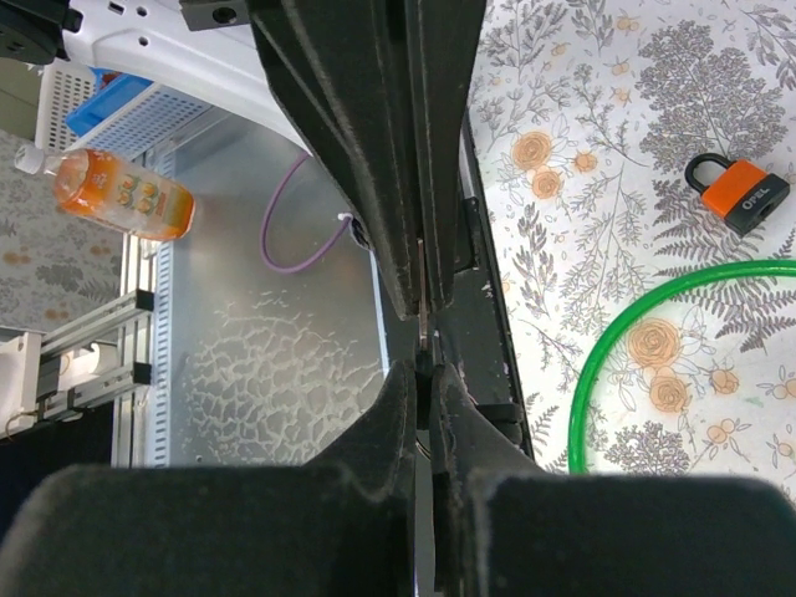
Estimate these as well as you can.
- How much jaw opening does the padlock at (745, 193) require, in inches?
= 1.7
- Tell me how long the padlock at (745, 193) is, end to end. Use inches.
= 2.8
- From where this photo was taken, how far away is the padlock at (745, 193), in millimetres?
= 393
